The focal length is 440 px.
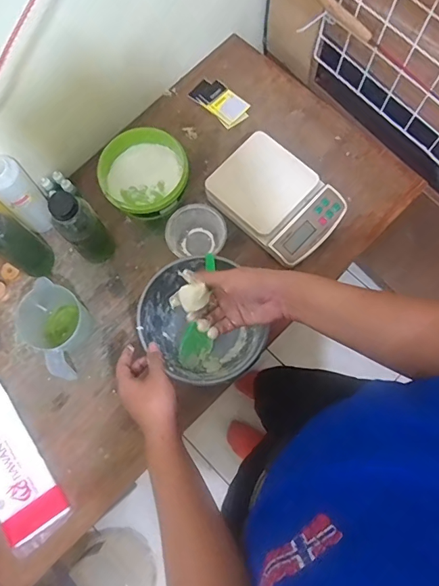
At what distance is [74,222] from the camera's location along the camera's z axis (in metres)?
0.650

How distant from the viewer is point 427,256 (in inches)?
41.09

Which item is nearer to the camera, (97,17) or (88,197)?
(97,17)

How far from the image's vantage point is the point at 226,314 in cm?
61.1

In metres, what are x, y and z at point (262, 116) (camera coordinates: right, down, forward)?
(0.080, -0.335, 0.843)

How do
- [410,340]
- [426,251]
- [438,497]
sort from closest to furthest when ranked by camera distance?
[438,497] → [410,340] → [426,251]

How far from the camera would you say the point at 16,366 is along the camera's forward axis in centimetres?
73.8

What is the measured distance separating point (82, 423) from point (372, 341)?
473mm

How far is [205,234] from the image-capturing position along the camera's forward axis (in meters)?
0.796

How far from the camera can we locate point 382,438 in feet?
1.158

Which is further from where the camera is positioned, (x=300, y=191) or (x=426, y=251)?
(x=426, y=251)

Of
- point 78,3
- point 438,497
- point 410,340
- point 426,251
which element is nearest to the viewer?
point 438,497

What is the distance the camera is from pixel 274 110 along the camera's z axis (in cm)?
84.9

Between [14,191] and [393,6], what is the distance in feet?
2.125

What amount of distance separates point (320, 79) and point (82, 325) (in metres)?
0.698

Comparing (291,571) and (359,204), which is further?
(359,204)

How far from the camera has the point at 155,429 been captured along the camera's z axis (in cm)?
53.1

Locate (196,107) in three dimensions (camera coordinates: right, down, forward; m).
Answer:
(-0.046, -0.361, 0.862)

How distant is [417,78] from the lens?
0.732 m

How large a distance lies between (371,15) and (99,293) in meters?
0.645

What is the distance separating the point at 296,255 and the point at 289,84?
354mm

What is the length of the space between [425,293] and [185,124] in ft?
2.399

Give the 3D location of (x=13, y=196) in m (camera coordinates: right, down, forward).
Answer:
(-0.324, -0.152, 0.681)
